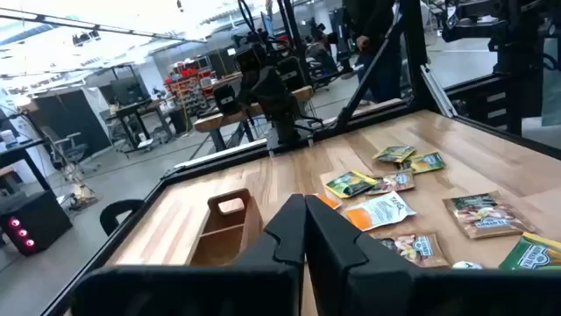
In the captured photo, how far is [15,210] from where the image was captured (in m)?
2.670

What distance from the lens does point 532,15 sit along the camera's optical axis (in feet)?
2.137

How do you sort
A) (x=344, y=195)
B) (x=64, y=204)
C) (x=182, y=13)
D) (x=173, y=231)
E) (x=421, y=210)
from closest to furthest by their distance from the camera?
(x=421, y=210), (x=344, y=195), (x=173, y=231), (x=64, y=204), (x=182, y=13)

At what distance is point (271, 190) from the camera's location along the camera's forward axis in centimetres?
56.6

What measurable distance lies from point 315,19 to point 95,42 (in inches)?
134.75

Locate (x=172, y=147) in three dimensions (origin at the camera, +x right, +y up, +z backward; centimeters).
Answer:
(-190.9, 21.4, -491.4)

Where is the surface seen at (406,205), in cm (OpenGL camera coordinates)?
(16.8, -6.2, -38.4)

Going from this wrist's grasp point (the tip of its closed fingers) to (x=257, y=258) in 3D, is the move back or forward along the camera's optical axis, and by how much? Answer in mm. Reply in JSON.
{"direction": "back", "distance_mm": 50}

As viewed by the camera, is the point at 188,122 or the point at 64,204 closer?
the point at 64,204

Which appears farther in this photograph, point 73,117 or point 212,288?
point 73,117

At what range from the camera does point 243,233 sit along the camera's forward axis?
36.2 centimetres

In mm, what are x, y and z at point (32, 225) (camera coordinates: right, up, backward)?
(-2461, -640, -2769)

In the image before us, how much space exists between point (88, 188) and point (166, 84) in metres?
1.933

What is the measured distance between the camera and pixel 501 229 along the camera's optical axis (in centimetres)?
29.9

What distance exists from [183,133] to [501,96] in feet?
16.564

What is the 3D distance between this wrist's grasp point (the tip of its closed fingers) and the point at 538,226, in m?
0.317

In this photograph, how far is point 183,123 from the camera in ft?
16.026

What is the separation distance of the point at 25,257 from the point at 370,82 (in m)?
3.638

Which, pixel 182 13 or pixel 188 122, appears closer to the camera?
pixel 182 13

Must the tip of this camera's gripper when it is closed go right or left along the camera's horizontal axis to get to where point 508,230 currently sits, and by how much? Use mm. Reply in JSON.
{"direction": "right", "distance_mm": 228}

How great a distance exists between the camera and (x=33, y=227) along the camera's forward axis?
9.097 feet

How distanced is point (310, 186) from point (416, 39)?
1.483 feet

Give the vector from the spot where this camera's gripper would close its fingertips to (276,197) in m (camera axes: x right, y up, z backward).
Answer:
(-0.021, -0.051, -0.422)

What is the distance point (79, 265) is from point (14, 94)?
11.352ft

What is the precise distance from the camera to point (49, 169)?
4.159m

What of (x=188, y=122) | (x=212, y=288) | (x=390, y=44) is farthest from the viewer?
(x=188, y=122)

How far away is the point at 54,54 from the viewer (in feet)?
14.261
